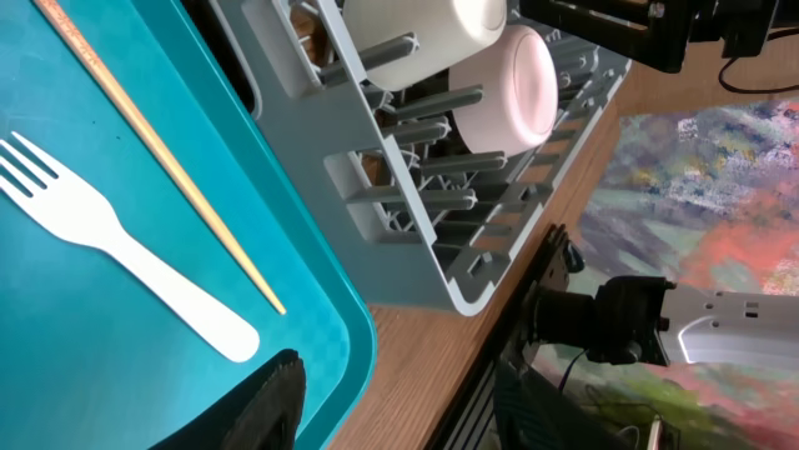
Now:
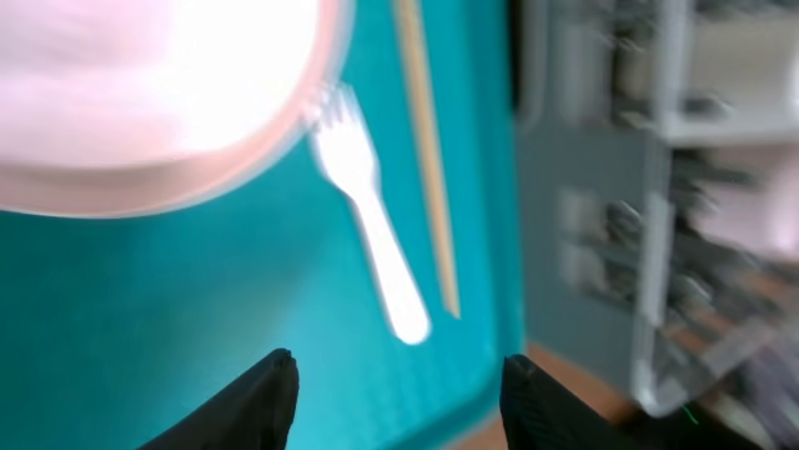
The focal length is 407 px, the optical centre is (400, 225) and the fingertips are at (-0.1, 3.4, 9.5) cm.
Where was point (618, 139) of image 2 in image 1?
[334, 96]
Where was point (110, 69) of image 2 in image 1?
out of view
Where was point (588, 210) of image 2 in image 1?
[346, 167]
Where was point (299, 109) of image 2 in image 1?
out of view
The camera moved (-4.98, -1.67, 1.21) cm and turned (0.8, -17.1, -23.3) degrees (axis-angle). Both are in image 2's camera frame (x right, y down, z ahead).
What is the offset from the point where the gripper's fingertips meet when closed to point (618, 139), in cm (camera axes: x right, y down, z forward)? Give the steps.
In image 1: (334, 96)
Lens distortion: small
With the camera's turn undone = (334, 96) rotated by (-0.8, 17.1, 23.3) degrees = (509, 109)
Disparity in x = 509 - 618 = -109 px
Pixels from centre = 509 - 400 = 109 px
Depth = (focal length · move right - pixels from centre · move ahead) / disparity = (407 · (-4.98) - 109 · 1.21) / (-109) = (-2026.86 - 131.89) / (-109) = -2158.75 / (-109) = 19.8 cm
Right of the camera = (x - centre x) · depth / focal length = (618 - 400) · 19.8 / 407 = 10.6 cm
Down from the camera = (y - centre y) · depth / focal length = (139 - 225) · 19.8 / 407 = -4.2 cm
From the fingertips = (right, down, depth) - fingertips = (10.6, -4.2, 19.8) - (-0.1, 3.4, 9.5) = (10.7, -7.6, 10.3) cm
If I closed now, would that point be between the fingertips? no
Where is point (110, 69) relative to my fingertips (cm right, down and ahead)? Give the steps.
In image 1: out of view, so can't triangulate
Depth by eye ≈ 15.3 cm
Right of the camera ≈ -11.1 cm
Down from the camera ≈ -6.0 cm
From the fingertips = (right, down, depth) - fingertips = (-11.1, -6.0, 15.3) - (-0.1, 3.4, 9.5) = (-11.0, -9.4, 5.8) cm
If I closed now, would that point be between the fingertips? no
